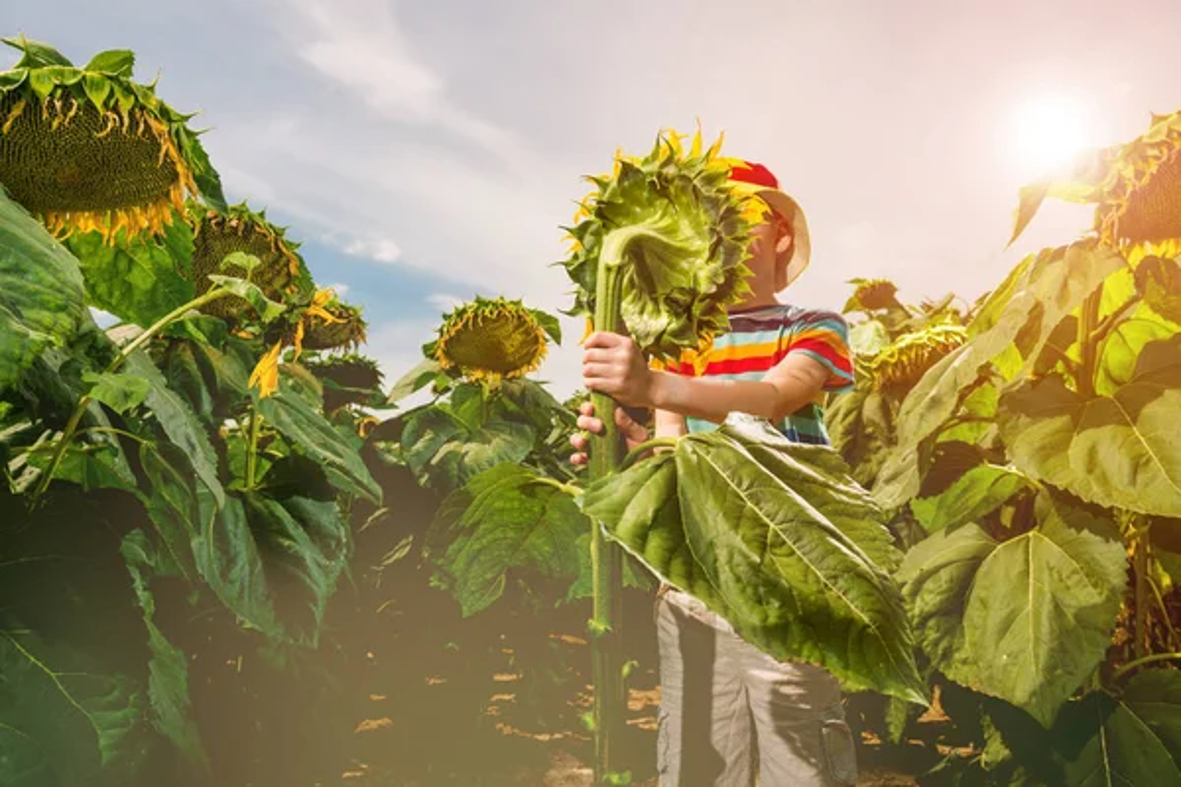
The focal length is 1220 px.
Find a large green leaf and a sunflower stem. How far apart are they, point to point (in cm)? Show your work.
Large green leaf: pixel (770, 549), depth ≈ 138.3 cm
Sunflower stem: pixel (601, 545), depth ≈ 151.5 cm
Difference in the image plane ≈ 19.2 cm
Depth difference = 151.5 − 138.3 = 13.2 cm
Straight-line distance = √(difference in the image plane² + depth difference²) = √(19.2² + 13.2²) = 23.3 cm
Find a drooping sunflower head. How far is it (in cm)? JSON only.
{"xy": [666, 244], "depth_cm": 147.8}
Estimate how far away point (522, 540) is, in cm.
180.7
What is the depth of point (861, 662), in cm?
129.4
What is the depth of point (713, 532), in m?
1.408
